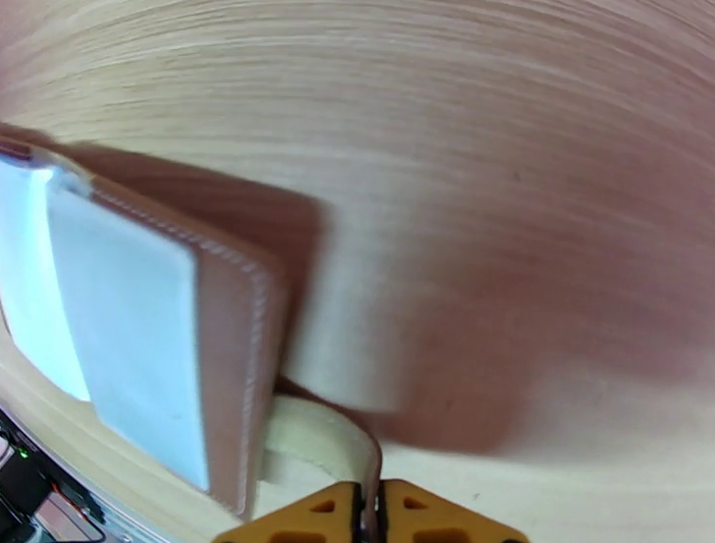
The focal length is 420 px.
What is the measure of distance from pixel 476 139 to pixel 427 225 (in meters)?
0.017

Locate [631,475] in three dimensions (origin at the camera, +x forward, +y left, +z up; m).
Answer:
(0.080, -0.073, -0.053)

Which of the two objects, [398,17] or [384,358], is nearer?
[398,17]

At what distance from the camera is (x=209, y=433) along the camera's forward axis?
0.096 meters

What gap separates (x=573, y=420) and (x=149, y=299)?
0.097 meters

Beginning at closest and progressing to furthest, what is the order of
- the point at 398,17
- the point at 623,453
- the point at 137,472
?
the point at 398,17 < the point at 623,453 < the point at 137,472

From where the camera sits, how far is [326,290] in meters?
0.082

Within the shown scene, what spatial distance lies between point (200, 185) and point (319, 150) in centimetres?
2.8

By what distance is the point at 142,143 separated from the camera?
0.080 metres

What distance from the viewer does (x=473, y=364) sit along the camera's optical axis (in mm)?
79

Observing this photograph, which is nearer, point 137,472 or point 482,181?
point 482,181

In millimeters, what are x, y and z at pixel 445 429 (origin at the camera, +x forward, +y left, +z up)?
(90, -20, -37)

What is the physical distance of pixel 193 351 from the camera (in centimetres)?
8.3

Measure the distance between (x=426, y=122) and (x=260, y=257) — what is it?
0.037 metres

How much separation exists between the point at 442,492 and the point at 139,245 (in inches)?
3.90

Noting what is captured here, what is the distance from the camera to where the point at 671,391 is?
0.219 feet

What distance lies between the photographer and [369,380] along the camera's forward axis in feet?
0.294

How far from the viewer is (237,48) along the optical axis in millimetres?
64

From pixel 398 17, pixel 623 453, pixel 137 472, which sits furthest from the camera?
pixel 137 472

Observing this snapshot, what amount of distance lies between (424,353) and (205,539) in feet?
0.679

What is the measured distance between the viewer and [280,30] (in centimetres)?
6.1

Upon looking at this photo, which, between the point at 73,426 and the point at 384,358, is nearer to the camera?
the point at 384,358

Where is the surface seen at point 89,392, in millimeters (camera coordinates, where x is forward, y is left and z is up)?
(120, 97, -42)
